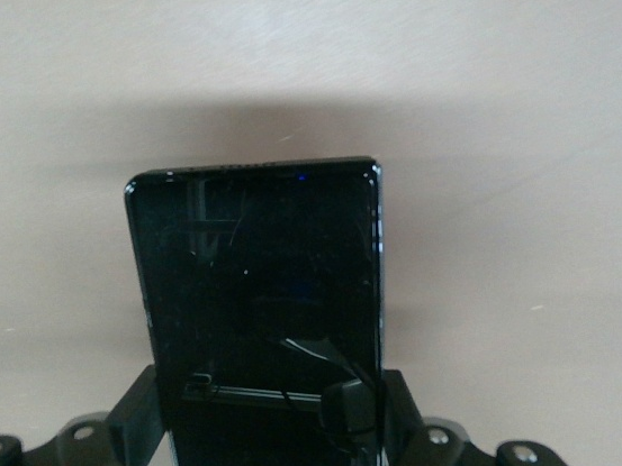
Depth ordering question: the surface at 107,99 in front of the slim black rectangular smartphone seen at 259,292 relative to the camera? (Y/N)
N.
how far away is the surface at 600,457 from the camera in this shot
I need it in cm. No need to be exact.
22 cm.
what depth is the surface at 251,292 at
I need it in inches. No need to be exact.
5 in.
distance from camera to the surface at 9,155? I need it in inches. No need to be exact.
7 in.
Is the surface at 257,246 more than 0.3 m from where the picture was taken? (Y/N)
N.
